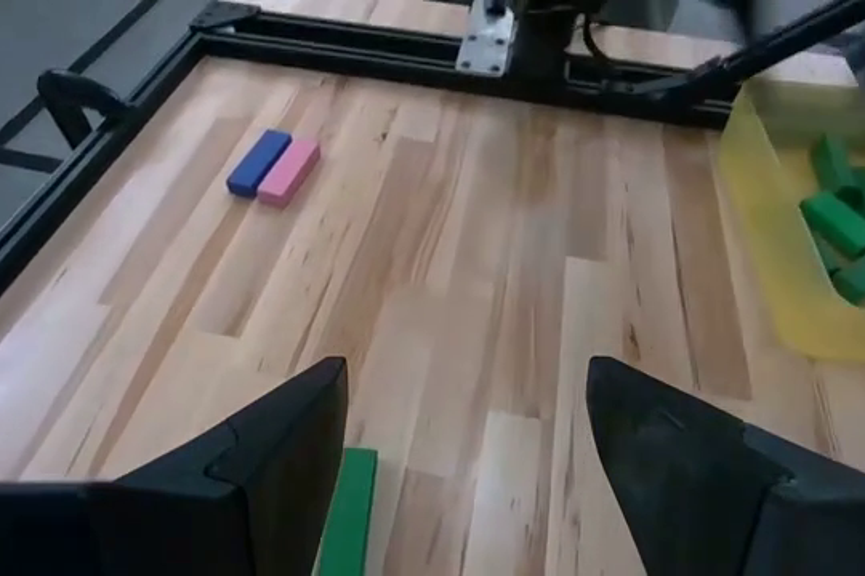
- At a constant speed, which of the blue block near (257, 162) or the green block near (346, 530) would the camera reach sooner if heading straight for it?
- the green block
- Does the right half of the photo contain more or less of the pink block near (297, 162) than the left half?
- less
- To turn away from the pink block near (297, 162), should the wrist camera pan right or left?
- right
